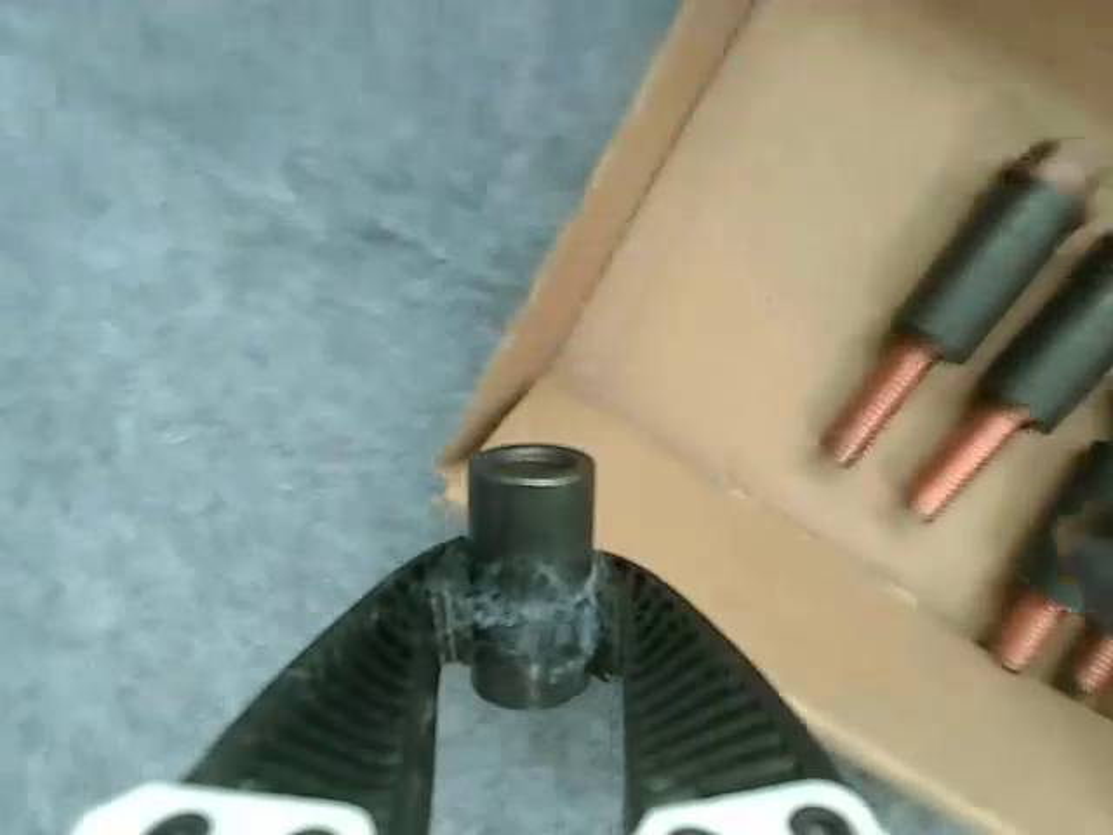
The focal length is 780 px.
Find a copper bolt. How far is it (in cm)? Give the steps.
Pixel: (906, 364)
Edges: (831, 456), (922, 342)
Size in pixels = sqrt((922 - 831)**2 + (456 - 342)**2) = 146 px
Real size ~ 2.9 cm
Depth = focal length * real size / size in pixels = 780 * 2.9 / 146 = 15.5 cm
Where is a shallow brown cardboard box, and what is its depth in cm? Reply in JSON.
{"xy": [802, 148], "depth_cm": 16.9}
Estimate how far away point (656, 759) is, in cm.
8.4
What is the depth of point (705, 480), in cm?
17.7
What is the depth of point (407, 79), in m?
0.181
